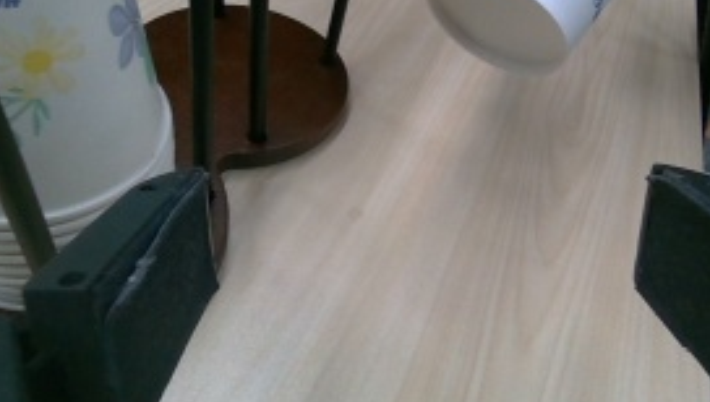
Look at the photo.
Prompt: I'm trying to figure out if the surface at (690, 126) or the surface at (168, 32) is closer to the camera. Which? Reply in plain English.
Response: Going with the surface at (168, 32).

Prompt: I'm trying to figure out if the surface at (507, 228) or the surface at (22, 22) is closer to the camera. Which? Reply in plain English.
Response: Going with the surface at (22, 22).

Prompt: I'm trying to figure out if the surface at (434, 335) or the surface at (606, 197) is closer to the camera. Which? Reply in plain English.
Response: Going with the surface at (434, 335).

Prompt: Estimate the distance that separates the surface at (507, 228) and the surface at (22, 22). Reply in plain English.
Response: ~193 mm

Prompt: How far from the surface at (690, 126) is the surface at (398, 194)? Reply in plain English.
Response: They're about 192 mm apart.

